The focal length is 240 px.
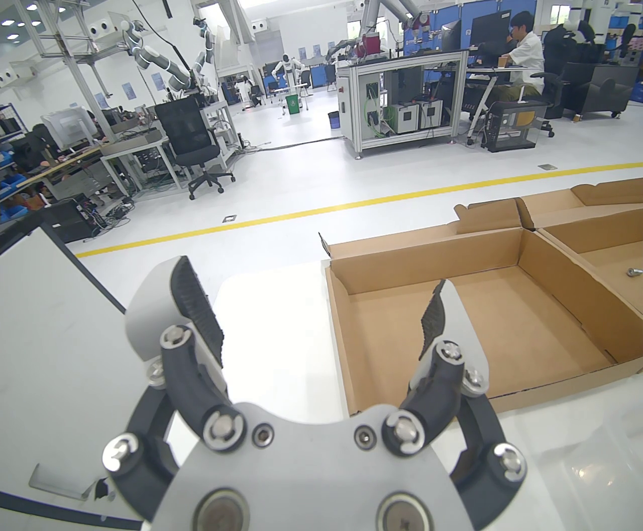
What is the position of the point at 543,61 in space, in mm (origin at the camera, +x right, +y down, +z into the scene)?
(2428, -2182, 2199)

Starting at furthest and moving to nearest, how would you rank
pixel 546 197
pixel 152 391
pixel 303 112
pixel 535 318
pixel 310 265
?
pixel 303 112 > pixel 546 197 > pixel 310 265 > pixel 535 318 > pixel 152 391

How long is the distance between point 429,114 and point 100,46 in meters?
4.64

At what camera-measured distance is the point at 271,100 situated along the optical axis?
227.53 inches

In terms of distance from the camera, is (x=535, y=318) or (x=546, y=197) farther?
(x=546, y=197)

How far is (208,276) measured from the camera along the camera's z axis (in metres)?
1.77

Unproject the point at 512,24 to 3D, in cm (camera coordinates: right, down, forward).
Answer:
(200.2, -246.0, 208.6)

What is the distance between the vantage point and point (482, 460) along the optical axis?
6.2 cm

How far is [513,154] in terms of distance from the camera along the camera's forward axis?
94.11 inches

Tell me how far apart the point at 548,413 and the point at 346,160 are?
316.0 centimetres

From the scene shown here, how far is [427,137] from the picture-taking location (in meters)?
2.88

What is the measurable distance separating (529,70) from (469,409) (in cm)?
390.2

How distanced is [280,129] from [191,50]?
6.066 ft

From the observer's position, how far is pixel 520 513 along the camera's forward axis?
0.18 metres

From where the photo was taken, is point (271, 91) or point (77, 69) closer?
point (77, 69)

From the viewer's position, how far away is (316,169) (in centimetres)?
294.9

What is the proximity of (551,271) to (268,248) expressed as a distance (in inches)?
68.20

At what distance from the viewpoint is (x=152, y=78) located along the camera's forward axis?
11.571ft

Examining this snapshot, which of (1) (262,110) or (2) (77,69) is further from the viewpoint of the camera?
(1) (262,110)

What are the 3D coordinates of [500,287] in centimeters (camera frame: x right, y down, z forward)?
(28.9, 2.9, 36.0)

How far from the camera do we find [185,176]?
11.768ft

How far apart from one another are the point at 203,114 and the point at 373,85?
2.09 meters

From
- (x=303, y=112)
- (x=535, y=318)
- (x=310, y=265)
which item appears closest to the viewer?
(x=535, y=318)
